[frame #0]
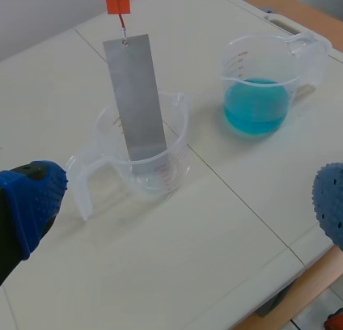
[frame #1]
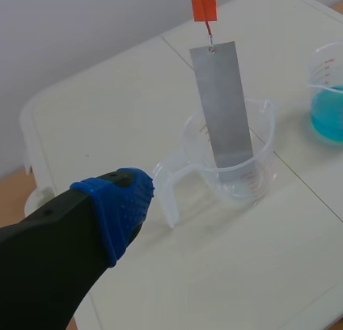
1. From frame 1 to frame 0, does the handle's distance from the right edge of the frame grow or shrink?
grow
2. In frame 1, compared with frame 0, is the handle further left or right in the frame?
right
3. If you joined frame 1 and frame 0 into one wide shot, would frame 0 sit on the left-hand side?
no
